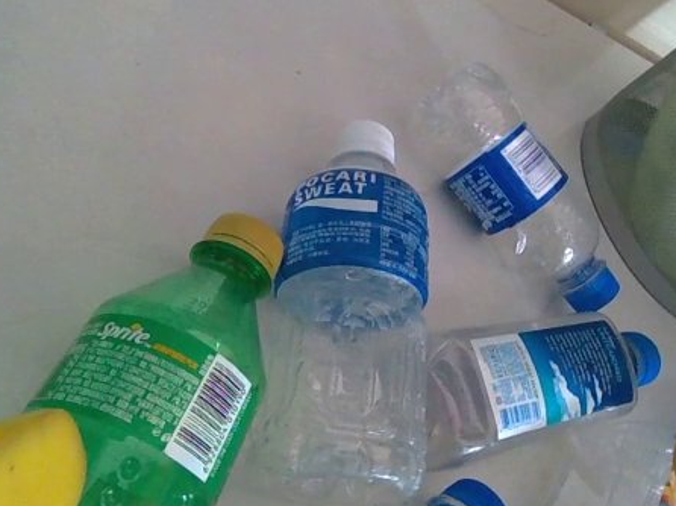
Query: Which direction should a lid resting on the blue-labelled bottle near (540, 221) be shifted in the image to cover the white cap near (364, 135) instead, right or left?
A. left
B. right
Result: A.
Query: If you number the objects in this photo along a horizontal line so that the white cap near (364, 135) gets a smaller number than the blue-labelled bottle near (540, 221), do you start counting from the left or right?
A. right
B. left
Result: B.
